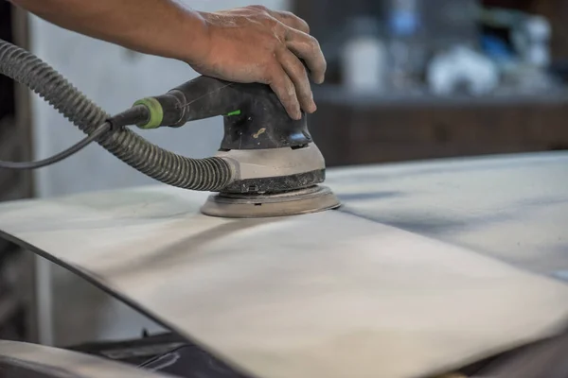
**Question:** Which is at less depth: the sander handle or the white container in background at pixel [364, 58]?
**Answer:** The sander handle.

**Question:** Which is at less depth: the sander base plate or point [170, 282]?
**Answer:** Point [170, 282].

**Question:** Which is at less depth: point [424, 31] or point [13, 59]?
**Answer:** Point [13, 59].

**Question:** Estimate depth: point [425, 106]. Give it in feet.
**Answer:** 9.5 feet.

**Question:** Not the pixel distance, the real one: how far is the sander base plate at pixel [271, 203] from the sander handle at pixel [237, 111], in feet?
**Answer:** 0.4 feet.

